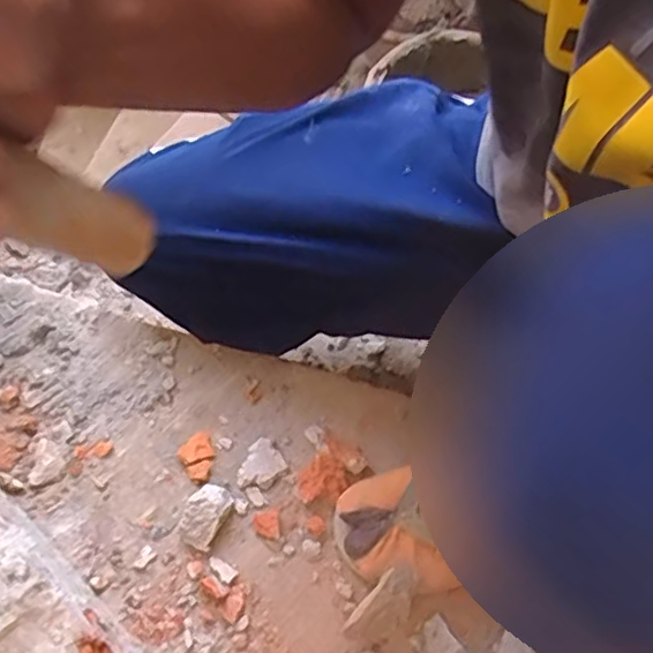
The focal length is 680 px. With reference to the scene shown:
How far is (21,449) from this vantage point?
61.0 centimetres

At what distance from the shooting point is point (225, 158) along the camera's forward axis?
21.93 inches

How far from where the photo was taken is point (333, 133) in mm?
547

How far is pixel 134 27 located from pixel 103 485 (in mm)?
474

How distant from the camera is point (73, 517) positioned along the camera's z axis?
0.594 m

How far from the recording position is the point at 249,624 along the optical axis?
569mm

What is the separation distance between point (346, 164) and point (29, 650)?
16.52 inches

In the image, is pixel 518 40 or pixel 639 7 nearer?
pixel 639 7

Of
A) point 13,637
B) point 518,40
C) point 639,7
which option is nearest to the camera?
point 639,7

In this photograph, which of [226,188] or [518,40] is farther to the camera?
[226,188]

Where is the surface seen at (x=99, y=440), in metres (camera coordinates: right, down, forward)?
(-0.207, 0.104, 0.622)

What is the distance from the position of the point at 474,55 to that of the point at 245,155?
547 millimetres

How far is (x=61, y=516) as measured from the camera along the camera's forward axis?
23.33 inches

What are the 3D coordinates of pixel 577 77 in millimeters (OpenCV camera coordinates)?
(91, -91, 248)

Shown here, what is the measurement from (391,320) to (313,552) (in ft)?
0.693

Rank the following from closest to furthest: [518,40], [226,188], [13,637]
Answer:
[518,40] < [13,637] < [226,188]

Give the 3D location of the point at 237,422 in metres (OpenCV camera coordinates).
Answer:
(-0.082, 0.088, 0.624)

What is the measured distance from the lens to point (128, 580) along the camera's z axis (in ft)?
1.896

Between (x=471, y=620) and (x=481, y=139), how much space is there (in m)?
0.394

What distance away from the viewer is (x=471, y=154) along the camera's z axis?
1.764 ft

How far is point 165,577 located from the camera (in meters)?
0.583

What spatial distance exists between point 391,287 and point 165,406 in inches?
9.32

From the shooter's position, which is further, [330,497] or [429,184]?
[330,497]
